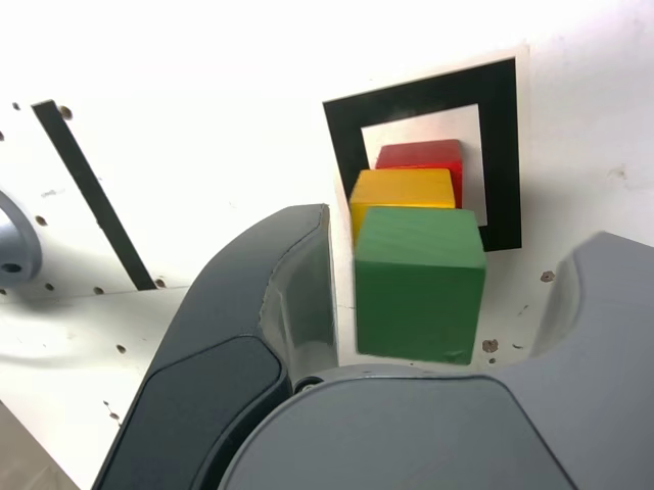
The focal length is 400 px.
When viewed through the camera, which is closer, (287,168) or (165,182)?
(287,168)

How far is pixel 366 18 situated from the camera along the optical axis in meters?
0.194

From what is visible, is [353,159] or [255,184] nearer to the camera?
[353,159]

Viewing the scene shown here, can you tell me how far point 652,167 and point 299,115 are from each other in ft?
0.606

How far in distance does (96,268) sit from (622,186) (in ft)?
1.195

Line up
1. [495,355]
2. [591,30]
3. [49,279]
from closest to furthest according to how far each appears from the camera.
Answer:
[591,30], [495,355], [49,279]

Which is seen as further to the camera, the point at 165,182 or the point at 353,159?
the point at 165,182

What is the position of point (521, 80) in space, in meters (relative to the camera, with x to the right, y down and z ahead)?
(0.096, -0.081, 0.193)

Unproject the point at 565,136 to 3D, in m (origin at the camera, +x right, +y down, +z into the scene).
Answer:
(0.123, -0.056, 0.201)

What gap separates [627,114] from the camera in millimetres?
191

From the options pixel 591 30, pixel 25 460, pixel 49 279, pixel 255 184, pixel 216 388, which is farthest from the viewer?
pixel 25 460

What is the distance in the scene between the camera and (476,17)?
184 millimetres

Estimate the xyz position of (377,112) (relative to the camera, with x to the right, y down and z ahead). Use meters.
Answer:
(0.029, -0.072, 0.215)

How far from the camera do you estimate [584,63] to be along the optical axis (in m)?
0.184

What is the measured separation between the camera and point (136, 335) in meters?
0.355

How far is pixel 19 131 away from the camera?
0.889 feet

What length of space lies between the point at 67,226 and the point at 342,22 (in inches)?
9.95

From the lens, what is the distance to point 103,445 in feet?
1.558

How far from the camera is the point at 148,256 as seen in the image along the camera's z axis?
303mm

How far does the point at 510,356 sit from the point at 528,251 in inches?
3.41

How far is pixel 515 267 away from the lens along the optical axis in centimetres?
24.4

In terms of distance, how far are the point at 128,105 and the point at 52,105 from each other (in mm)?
56

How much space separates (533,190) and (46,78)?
30.0 cm
